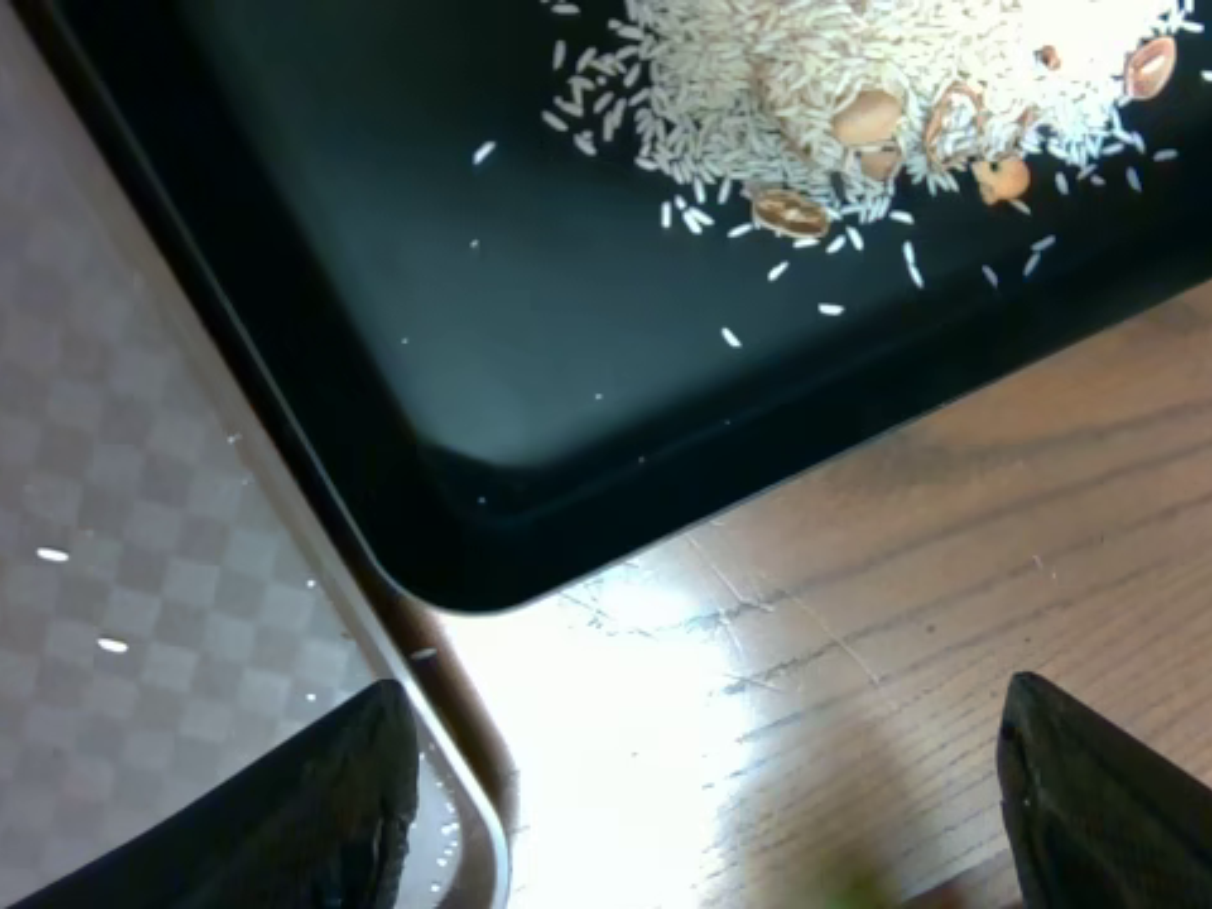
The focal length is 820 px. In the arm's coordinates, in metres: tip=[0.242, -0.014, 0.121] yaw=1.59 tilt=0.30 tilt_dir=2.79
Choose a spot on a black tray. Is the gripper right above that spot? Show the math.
Black tray: pixel (516, 407)
Where the gripper would land: (646, 537)
Offset right in the picture ~ -0.032 m
Offset up in the picture ~ 0.029 m
Picture right, in the arm's axes = (cos(yaw), sin(yaw)) = (cos(1.59), sin(1.59)) = (-0.019, 1.000)
Picture up, in the arm's axes = (-sin(yaw), cos(yaw)) = (-1.000, -0.019)
Move = offset right * picture right + offset up * picture up = -0.032 * (-0.019, 1.000) + 0.029 * (-1.000, -0.019) = (-0.028, -0.033) m
Target = tip + move = (0.242, -0.014) + (-0.028, -0.033) = (0.214, -0.047) m
Distance to move = sqrt((-0.028)**2 + (-0.033)**2) = 0.043 m
Lined up (within 0.02 m)? 0.043 >= 0.02, so no
